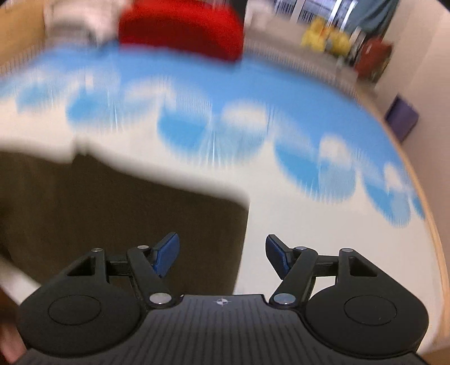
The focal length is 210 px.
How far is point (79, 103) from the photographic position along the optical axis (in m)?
0.463

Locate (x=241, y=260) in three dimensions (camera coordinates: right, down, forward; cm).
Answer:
(2.8, 11.0, 31.0)

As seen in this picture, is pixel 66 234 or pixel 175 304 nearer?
pixel 175 304

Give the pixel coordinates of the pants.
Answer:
[112, 213]

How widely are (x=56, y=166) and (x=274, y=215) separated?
430mm

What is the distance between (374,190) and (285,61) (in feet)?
3.142

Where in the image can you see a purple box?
(402, 118)

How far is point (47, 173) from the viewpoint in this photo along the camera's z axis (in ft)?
0.962

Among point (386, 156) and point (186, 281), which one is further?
point (386, 156)

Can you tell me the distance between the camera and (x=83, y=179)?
1.002ft

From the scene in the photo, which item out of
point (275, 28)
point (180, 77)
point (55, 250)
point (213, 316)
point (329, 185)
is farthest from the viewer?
point (275, 28)

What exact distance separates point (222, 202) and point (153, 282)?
270 millimetres

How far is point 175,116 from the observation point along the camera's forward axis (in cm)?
50.3

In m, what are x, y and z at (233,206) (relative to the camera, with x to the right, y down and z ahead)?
(0.015, 0.027, 0.334)

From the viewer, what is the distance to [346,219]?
0.419 m

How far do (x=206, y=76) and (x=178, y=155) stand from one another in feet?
1.431

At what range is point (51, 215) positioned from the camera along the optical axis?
0.259 metres

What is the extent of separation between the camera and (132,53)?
0.723 m

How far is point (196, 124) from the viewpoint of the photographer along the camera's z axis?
50.0 centimetres
